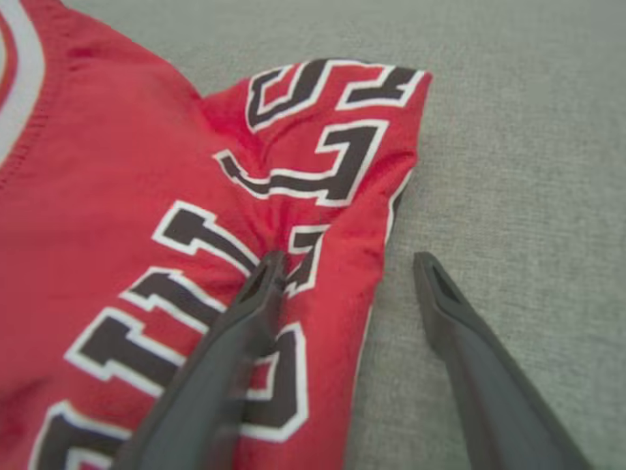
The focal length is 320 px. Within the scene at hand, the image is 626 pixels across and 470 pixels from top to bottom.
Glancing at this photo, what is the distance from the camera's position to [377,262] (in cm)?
9.3

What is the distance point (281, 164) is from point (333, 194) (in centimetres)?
2.4

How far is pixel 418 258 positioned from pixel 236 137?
84 mm

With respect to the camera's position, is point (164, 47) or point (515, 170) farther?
point (164, 47)

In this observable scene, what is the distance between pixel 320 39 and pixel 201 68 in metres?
0.076

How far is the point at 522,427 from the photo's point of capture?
5.3 cm

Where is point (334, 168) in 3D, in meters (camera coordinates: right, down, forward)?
(0.007, -0.022, 0.104)

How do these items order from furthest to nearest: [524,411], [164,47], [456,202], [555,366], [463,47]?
1. [164,47]
2. [463,47]
3. [456,202]
4. [555,366]
5. [524,411]

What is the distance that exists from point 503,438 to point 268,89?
0.120 m

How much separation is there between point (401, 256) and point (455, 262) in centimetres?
1.7

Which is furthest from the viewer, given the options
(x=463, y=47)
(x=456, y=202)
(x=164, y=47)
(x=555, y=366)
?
(x=164, y=47)

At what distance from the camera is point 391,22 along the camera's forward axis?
0.203 metres

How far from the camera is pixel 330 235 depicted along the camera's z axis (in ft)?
0.314

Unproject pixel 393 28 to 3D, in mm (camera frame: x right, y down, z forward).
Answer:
(50, -130, 196)

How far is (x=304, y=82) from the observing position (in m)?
0.110

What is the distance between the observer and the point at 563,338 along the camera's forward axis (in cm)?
8.2

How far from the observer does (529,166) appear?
0.115 metres

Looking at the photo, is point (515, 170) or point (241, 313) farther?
point (515, 170)

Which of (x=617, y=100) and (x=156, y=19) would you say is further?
(x=156, y=19)

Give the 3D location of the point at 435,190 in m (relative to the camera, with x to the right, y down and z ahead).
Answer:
(0.045, -0.016, 0.115)

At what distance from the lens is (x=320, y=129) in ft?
0.355

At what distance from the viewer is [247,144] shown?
0.126 m

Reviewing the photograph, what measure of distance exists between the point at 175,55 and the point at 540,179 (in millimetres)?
228
